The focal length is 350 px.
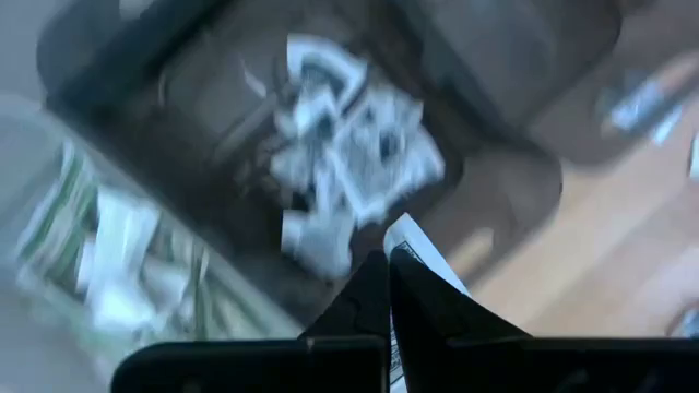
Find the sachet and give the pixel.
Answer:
[410, 235]

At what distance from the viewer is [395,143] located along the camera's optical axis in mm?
215

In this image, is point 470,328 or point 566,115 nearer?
point 470,328

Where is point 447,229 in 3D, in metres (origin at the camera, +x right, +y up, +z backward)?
(0.065, -0.020, -0.241)

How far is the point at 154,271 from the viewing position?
0.196 metres

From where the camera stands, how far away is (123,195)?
0.185 metres

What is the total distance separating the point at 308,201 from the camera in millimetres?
220

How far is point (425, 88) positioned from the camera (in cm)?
22.0

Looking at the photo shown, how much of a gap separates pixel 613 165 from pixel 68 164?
34.2cm

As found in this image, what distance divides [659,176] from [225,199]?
301 millimetres

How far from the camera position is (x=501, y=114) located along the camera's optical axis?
0.231 m

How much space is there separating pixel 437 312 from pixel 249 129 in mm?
179

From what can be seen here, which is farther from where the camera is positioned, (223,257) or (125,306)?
(223,257)

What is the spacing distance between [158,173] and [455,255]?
0.651 ft

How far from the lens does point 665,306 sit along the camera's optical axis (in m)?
0.274

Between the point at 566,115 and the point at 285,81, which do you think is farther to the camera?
the point at 566,115

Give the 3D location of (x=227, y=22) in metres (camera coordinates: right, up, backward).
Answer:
(-0.071, 0.102, -0.201)

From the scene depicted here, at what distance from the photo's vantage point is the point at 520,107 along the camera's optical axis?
232 mm
